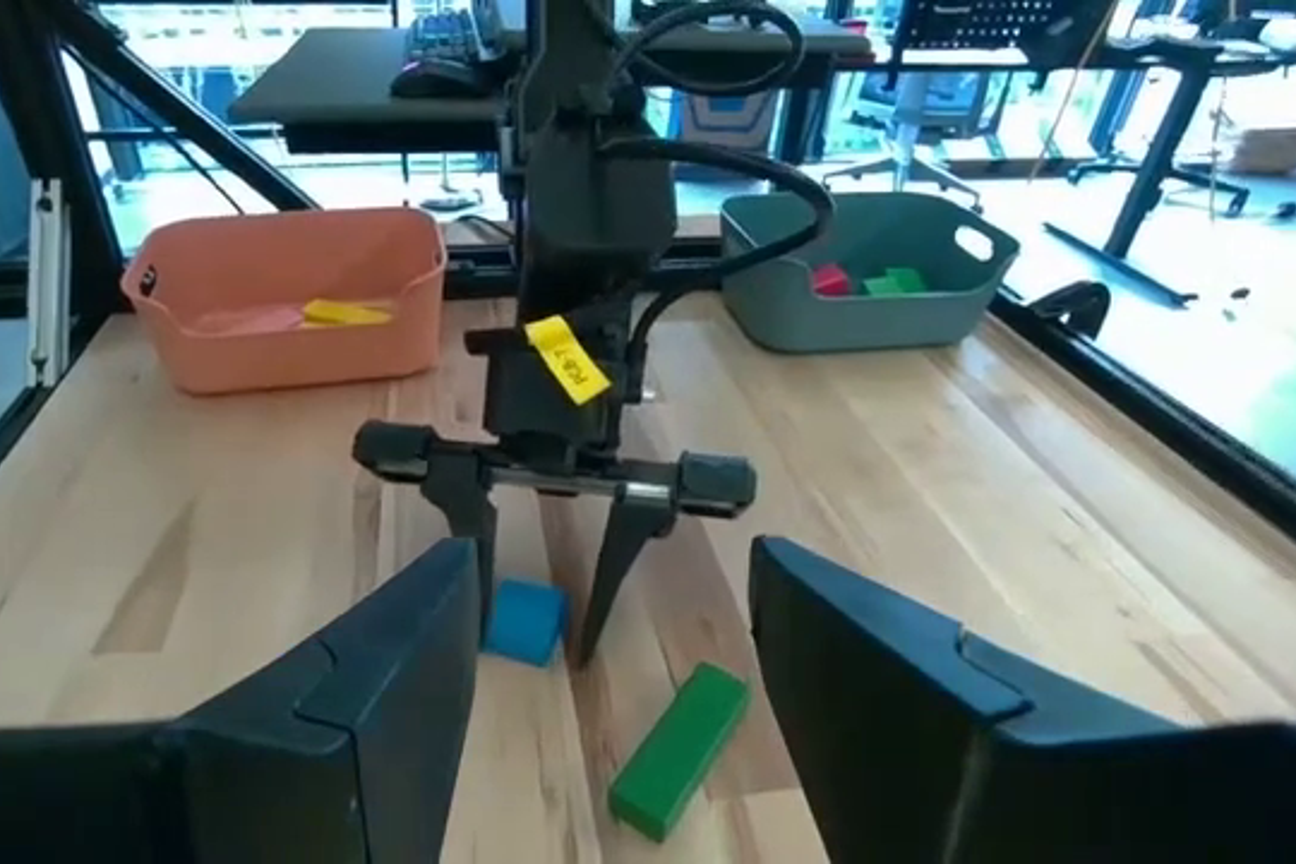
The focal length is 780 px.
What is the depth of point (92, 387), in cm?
53.0
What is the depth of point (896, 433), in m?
0.505
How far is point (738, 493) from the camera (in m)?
0.337
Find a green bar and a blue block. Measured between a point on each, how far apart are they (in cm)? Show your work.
Green bar: at (661, 778), depth ≈ 29.1 cm
Blue block: at (526, 620), depth ≈ 35.0 cm
Offset across the image ≈ 6.9 cm
Depth offset = 35.0 - 29.1 = 5.9 cm
Total distance = √(offset across the image² + depth offset²) = √(6.9² + 5.9²) = 9.1 cm
